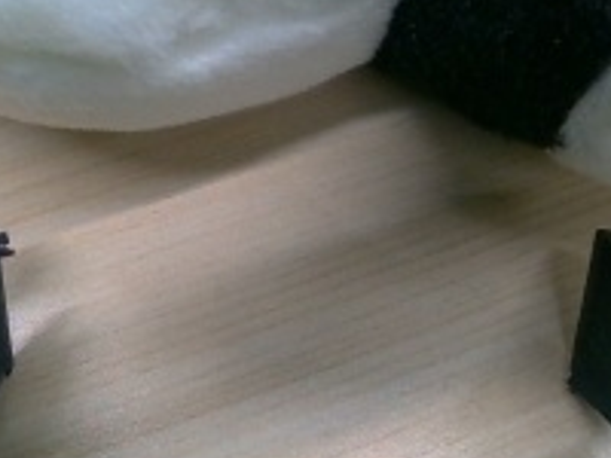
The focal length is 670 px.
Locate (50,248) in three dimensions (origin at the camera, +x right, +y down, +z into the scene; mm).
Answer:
(-43, 3, 107)

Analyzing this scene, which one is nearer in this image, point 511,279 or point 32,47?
point 32,47

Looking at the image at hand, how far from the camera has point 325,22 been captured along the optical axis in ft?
0.26

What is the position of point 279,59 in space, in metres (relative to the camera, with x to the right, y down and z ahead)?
(-0.003, -0.021, 0.081)

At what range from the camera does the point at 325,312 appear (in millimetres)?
107

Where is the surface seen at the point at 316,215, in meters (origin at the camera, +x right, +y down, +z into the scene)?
(0.001, -0.002, 0.115)

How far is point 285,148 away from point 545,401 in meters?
0.06

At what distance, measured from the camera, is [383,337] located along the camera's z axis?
106mm

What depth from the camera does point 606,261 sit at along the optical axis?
0.286ft

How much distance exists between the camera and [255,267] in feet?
0.36

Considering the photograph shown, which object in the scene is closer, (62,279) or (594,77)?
(594,77)

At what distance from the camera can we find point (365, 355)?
105 mm

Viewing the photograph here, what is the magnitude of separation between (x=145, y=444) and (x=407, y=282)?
0.05 meters

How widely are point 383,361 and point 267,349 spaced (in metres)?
0.02

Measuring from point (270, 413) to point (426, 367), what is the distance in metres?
0.03

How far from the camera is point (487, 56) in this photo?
8.1 centimetres

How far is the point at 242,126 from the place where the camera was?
121mm

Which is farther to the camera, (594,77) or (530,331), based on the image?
(530,331)

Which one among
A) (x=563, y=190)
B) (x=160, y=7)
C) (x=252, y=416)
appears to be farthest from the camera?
(x=563, y=190)

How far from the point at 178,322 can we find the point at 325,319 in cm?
2.3

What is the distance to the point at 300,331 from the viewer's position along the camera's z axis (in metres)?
0.10

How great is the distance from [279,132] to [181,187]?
2.1 cm

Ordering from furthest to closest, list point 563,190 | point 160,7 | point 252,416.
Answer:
point 563,190
point 252,416
point 160,7
